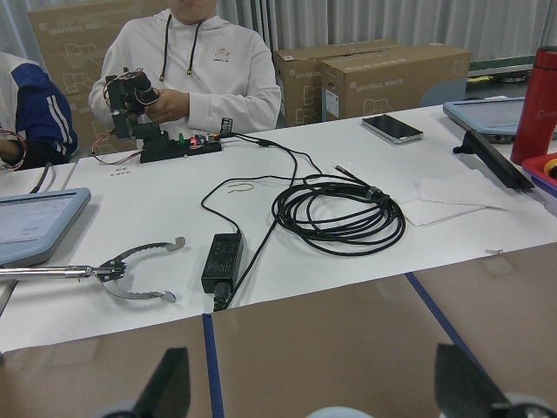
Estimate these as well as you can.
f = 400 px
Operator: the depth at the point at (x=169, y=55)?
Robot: 123.9 centimetres.
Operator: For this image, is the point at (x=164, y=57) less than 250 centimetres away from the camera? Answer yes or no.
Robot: Yes.
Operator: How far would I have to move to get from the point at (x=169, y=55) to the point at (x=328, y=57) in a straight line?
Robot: 178.2 centimetres.
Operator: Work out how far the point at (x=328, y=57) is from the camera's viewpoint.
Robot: 278.8 centimetres.
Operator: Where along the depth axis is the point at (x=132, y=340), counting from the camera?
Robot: 42.4 centimetres.
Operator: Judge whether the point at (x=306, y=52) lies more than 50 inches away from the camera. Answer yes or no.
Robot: Yes.
